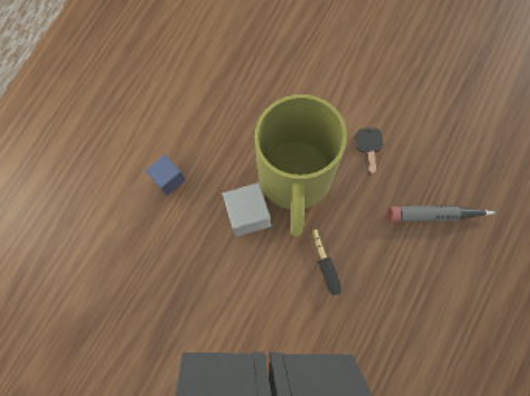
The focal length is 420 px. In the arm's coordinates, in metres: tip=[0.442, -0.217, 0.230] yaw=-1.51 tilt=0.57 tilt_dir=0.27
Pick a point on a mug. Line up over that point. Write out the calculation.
Mug: at (299, 149)
Spot straight below the gripper: (273, 340)
Gap right in the picture ≈ 0.027 m
Gap up in the picture ≈ 0.188 m
Picture right, in the arm's axes = (cos(yaw), sin(yaw)) = (cos(-1.51), sin(-1.51)) = (0.061, -0.998)
Picture up, in the arm's axes = (-sin(yaw), cos(yaw)) = (0.998, 0.061)
Move = gap right × picture right + gap up × picture up = 0.027 × (0.061, -0.998) + 0.188 × (0.998, 0.061) = (0.189, -0.015) m
Target = tip + move = (0.442, -0.217) + (0.189, -0.015) = (0.631, -0.232) m
Length of the move = √(0.189² + (-0.015)²) = 0.190 m
Lined up before moving (within 0.02 m)? 0.190 ≥ 0.02, so no
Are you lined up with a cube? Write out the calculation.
Cube: at (247, 208)
Spot straight below the gripper: (273, 340)
Gap right in the picture ≈ -0.022 m
Gap up in the picture ≈ 0.118 m
Picture right, in the arm's axes = (cos(yaw), sin(yaw)) = (cos(-1.51), sin(-1.51)) = (0.061, -0.998)
Picture up, in the arm's axes = (-sin(yaw), cos(yaw)) = (0.998, 0.061)
Move = gap right × picture right + gap up × picture up = -0.022 × (0.061, -0.998) + 0.118 × (0.998, 0.061) = (0.116, 0.029) m
Target = tip + move = (0.442, -0.217) + (0.116, 0.029) = (0.558, -0.188) m
Length of the move = √(0.116² + 0.029²) = 0.120 m
Lined up (within 0.02 m)? 0.120 ≥ 0.02, so no
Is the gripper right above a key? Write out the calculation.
Key: at (369, 145)
Spot straight below the gripper: (273, 340)
Gap right in the picture ≈ 0.097 m
Gap up in the picture ≈ 0.190 m
Picture right, in the arm's axes = (cos(yaw), sin(yaw)) = (cos(-1.51), sin(-1.51)) = (0.061, -0.998)
Picture up, in the arm's axes = (-sin(yaw), cos(yaw)) = (0.998, 0.061)
Move = gap right × picture right + gap up × picture up = 0.097 × (0.061, -0.998) + 0.190 × (0.998, 0.061) = (0.196, -0.085) m
Target = tip + move = (0.442, -0.217) + (0.196, -0.085) = (0.638, -0.302) m
Length of the move = √(0.196² + (-0.085)²) = 0.214 m
Lined up (within 0.02 m)? 0.214 ≥ 0.02, so no
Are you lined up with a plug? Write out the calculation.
Plug: at (327, 267)
Spot straight below the gripper: (273, 340)
Gap right in the picture ≈ 0.050 m
Gap up in the picture ≈ 0.066 m
Picture right, in the arm's axes = (cos(yaw), sin(yaw)) = (cos(-1.51), sin(-1.51)) = (0.061, -0.998)
Picture up, in the arm's axes = (-sin(yaw), cos(yaw)) = (0.998, 0.061)
Move = gap right × picture right + gap up × picture up = 0.050 × (0.061, -0.998) + 0.066 × (0.998, 0.061) = (0.069, -0.046) m
Target = tip + move = (0.442, -0.217) + (0.069, -0.046) = (0.511, -0.263) m
Length of the move = √(0.069² + (-0.046)²) = 0.083 m
Lined up (within 0.02 m)? 0.083 ≥ 0.02, so no
